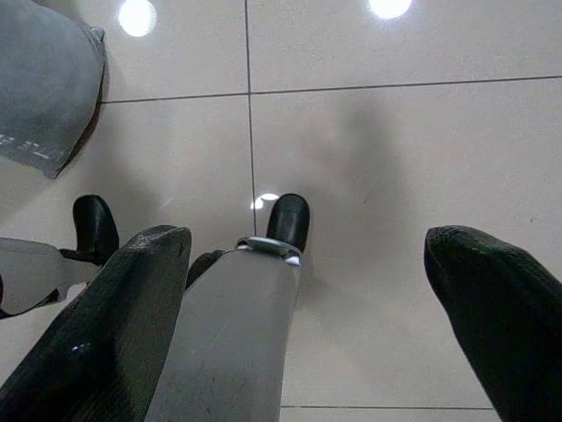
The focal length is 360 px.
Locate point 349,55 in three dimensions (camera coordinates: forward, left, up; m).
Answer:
(0.586, -0.117, 0.250)

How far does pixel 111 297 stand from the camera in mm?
64

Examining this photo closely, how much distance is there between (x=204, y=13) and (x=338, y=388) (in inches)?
27.78

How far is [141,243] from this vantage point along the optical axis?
82mm

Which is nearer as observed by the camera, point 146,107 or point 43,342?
point 43,342

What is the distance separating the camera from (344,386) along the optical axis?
2.179 feet

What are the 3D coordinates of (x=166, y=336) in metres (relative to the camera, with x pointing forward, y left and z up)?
(0.087, 0.027, -0.031)

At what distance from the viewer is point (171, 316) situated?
0.090 metres

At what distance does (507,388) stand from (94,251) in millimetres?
675

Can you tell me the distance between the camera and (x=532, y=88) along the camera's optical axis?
0.574m

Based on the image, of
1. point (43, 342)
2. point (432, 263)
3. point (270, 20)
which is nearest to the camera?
point (43, 342)

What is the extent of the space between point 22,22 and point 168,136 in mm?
240

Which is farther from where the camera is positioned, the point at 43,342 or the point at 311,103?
the point at 311,103

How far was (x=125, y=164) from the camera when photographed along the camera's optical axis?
0.631m

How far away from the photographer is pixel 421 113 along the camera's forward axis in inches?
23.50

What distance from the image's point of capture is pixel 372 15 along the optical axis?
57.7cm

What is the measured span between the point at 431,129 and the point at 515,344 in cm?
59.4

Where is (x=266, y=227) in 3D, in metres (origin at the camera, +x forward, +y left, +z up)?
(0.650, 0.021, -0.035)

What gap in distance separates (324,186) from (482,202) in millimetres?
272

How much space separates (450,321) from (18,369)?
9.5cm

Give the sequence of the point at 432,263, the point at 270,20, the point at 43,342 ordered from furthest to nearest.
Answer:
the point at 270,20
the point at 432,263
the point at 43,342

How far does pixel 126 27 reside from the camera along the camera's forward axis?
1.989ft

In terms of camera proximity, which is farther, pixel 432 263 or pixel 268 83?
pixel 268 83
